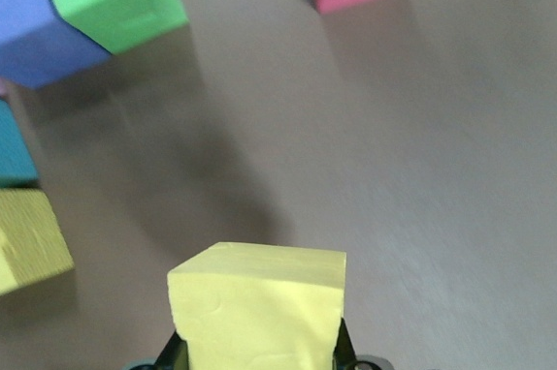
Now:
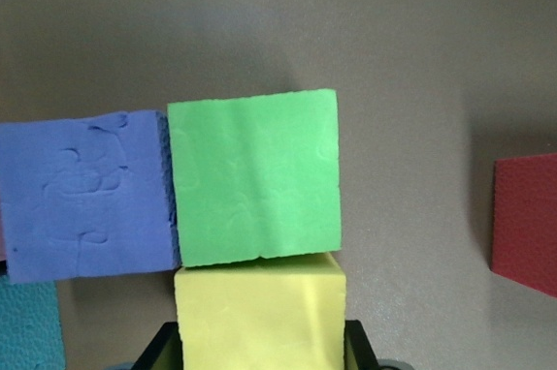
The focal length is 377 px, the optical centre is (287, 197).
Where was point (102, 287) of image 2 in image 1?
[45, 108]
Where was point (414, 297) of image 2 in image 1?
[267, 46]
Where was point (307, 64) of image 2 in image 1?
out of view
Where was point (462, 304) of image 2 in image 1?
[304, 41]
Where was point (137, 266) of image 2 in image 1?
[31, 24]
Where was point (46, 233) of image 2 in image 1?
out of view
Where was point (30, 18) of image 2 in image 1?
out of view
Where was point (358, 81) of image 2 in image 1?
out of view
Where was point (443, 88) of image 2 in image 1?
out of view
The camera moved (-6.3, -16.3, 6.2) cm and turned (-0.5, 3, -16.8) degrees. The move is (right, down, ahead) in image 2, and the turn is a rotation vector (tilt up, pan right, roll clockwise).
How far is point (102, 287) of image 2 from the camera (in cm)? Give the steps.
In image 1: (45, 108)
Lens distortion: small
Without the rotation = (45, 108) rotated by (0.5, -3, 16.8) degrees = (54, 30)
Parallax in y = 30 − 287 = -257 px
Pixels from centre = 30 − 197 = -167 px
Depth = (focal length × move down − pixels from centre × move ahead) ÷ parallax = (377 × (-16.3) − (-167) × 6.2) ÷ (-257) = (-6145.1 − (-1035.4)) ÷ (-257) = -5109.7 ÷ (-257) = 19.9 cm
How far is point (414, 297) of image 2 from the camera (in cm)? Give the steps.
In image 1: (267, 46)
Lens distortion: small
Without the rotation = (267, 46) rotated by (0.5, -3, 16.8) degrees = (293, 40)
Parallax in y = 40 − 297 = -257 px
Pixels from centre = 40 − 197 = -157 px
Depth = (focal length × move down − pixels from centre × move ahead) ÷ parallax = (377 × (-16.3) − (-157) × 6.2) ÷ (-257) = (-6145.1 − (-973.4)) ÷ (-257) = -5171.7 ÷ (-257) = 20.1 cm
